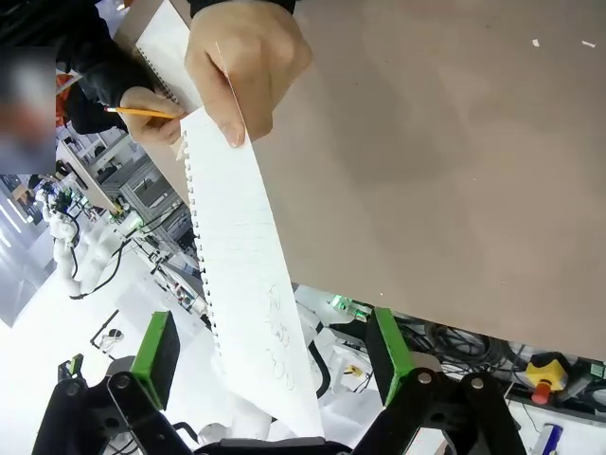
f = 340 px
Input: Of the point at (208, 171) and the point at (385, 273), which lies nearer to the camera?
Output: The point at (208, 171)
Input: Of the point at (280, 115) and the point at (446, 394), which lies nearer to the camera?
Output: The point at (446, 394)
Input: Of the point at (531, 300) and the point at (266, 54), which lies nearer to the camera?
Output: The point at (266, 54)
Input: Say the depth of the point at (187, 323).
Output: About 251.0 cm
Input: I need the actual distance from the point at (266, 54) to the point at (531, 300), not the on-screen one.
Output: About 35.4 cm
Input: In the actual world, the point at (187, 323) is how far from the point at (208, 171)?
Output: About 255.2 cm
